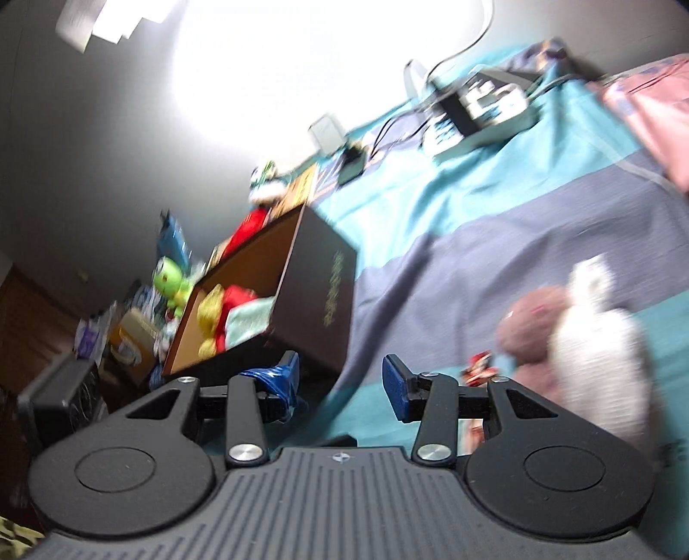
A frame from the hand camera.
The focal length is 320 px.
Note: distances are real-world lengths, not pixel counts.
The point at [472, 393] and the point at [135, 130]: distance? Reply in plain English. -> Just about 40.5 inches.
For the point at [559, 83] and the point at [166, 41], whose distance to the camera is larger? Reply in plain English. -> The point at [166, 41] is more distant.
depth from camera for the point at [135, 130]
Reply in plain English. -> That's 28.4 inches.
